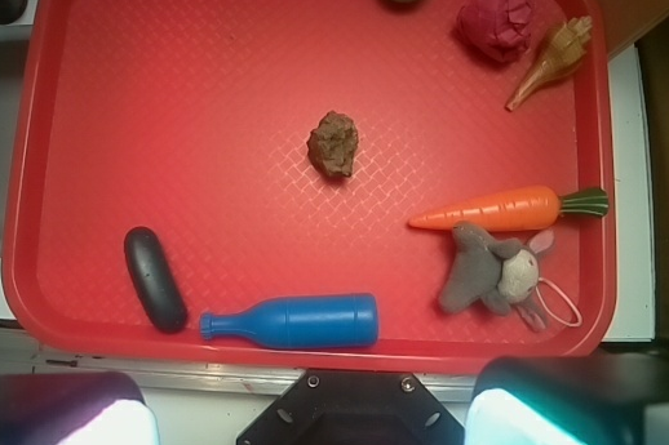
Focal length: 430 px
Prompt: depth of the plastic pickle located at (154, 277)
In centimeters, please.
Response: I'd estimate 29.2 centimeters.

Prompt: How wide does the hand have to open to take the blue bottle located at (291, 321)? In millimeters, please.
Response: Best guess: 33 millimeters.

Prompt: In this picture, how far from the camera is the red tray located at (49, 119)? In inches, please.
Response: Roughly 12.8 inches.

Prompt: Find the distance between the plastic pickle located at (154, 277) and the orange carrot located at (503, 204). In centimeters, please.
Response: 24.9 centimeters or so.

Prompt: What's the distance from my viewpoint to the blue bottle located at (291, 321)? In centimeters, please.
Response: Around 28.0 centimeters.

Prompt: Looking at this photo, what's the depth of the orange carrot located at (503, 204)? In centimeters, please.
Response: The orange carrot located at (503, 204) sits about 29.7 centimeters away.

